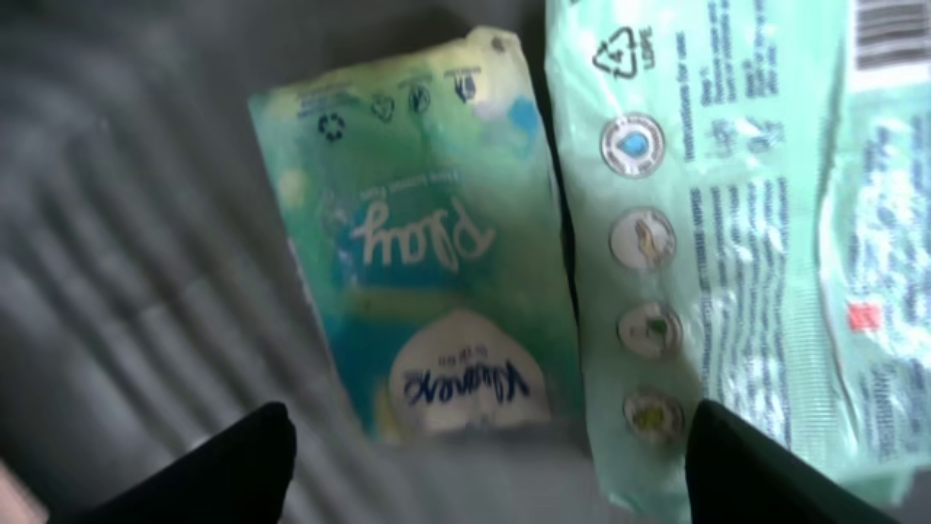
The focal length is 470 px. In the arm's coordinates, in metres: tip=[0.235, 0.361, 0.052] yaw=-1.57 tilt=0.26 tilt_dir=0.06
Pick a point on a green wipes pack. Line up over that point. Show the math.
Green wipes pack: pixel (402, 140)
Spot straight below the gripper: (463, 423)
Gap right in the image ≈ -0.012 m
Gap up in the image ≈ 0.057 m
Image right, in the arm's axes = (cos(yaw), sin(yaw)) = (cos(-1.57), sin(-1.57)) = (0.001, -1.000)
Image up, in the arm's axes = (-sin(yaw), cos(yaw)) = (1.000, 0.001)
Move = gap right · image right + gap up · image up = -0.012 · (0.001, -1.000) + 0.057 · (1.000, 0.001) = (0.057, 0.012) m
Target = tip + move = (0.235, 0.361) + (0.057, 0.012) = (0.292, 0.373) m
Length of the move = √(0.057² + 0.012²) = 0.058 m
Lined up to begin with (within 0.02 m)? 0.058 ≥ 0.02, so no
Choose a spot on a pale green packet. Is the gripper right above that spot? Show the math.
Pale green packet: pixel (693, 80)
Spot straight below the gripper: (463, 423)
Gap right in the image ≈ 0.041 m
Gap up in the image ≈ 0.068 m
Image right, in the arm's axes = (cos(yaw), sin(yaw)) = (cos(-1.57), sin(-1.57)) = (0.001, -1.000)
Image up, in the arm's axes = (-sin(yaw), cos(yaw)) = (1.000, 0.001)
Move = gap right · image right + gap up · image up = 0.041 · (0.001, -1.000) + 0.068 · (1.000, 0.001) = (0.068, -0.041) m
Target = tip + move = (0.235, 0.361) + (0.068, -0.041) = (0.303, 0.320) m
Length of the move = √(0.068² + (-0.041)²) = 0.079 m
Lined up (within 0.02 m)? 0.079 ≥ 0.02, so no
